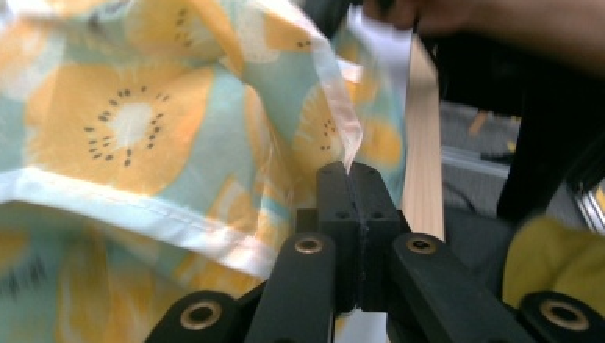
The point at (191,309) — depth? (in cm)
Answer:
6.0 centimeters
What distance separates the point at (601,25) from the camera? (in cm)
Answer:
29.8 centimeters
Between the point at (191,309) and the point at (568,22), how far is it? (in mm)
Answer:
399 millimeters
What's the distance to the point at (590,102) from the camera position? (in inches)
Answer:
13.8 inches
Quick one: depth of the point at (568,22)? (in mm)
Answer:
306 millimeters
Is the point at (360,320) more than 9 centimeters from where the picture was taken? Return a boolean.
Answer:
true
